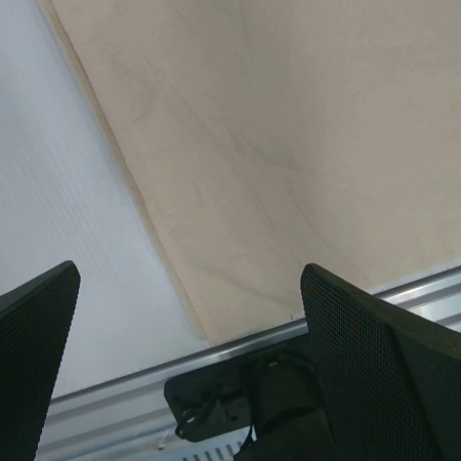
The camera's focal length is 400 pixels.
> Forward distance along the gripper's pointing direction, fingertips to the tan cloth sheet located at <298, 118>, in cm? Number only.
15.8
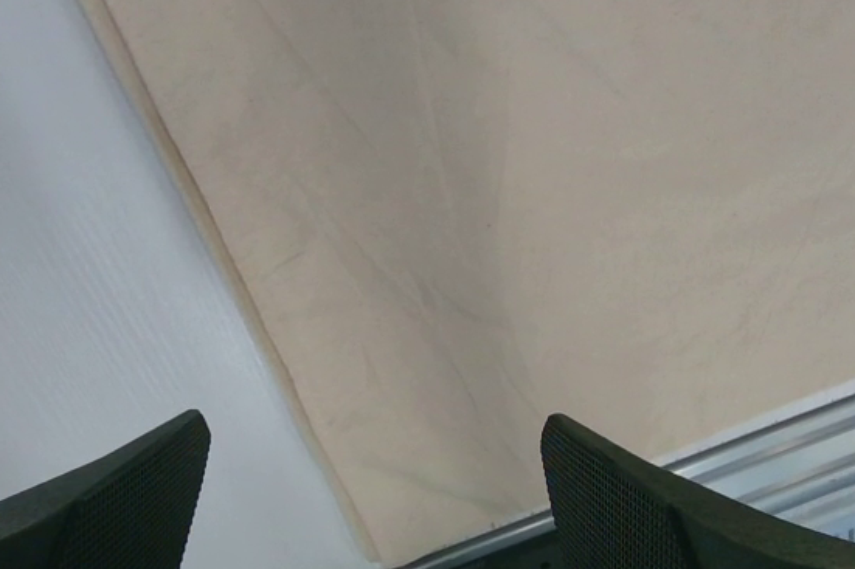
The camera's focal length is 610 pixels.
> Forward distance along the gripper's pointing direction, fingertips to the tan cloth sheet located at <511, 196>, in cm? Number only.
16.2
